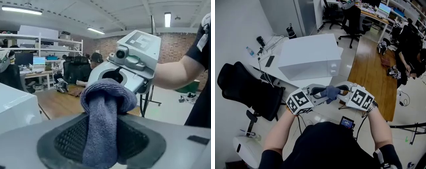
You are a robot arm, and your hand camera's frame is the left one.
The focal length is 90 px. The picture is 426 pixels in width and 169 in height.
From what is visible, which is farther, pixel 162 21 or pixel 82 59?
pixel 162 21

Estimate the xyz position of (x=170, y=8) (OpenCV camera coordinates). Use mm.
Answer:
(2190, -2335, 1867)

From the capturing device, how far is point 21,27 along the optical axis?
2150 mm

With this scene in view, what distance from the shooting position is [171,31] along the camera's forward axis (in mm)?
3097

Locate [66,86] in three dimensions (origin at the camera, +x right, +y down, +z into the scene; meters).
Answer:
(-0.461, 0.036, 0.999)

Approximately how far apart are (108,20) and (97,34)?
1.651 m

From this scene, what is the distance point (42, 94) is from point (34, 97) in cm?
77.0

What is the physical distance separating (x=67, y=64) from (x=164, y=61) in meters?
4.070

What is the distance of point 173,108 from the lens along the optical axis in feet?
6.978

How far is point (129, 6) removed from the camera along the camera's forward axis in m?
2.136

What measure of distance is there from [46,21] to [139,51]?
4098 mm

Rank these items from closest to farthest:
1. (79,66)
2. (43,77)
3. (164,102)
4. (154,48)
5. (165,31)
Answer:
1. (154,48)
2. (79,66)
3. (164,102)
4. (43,77)
5. (165,31)

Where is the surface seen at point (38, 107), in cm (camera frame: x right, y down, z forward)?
(-22.9, 8.8, 25.7)

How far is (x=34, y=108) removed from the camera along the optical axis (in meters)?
0.241

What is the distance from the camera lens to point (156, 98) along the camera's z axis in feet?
8.856

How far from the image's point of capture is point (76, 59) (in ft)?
5.304

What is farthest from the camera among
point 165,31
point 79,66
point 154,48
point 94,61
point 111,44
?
point 111,44

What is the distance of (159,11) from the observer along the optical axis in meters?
2.179

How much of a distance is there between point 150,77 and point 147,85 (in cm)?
2.2

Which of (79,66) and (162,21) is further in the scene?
(162,21)

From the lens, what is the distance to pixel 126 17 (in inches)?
115.47

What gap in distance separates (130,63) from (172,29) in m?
4.833

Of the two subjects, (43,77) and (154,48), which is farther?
(43,77)
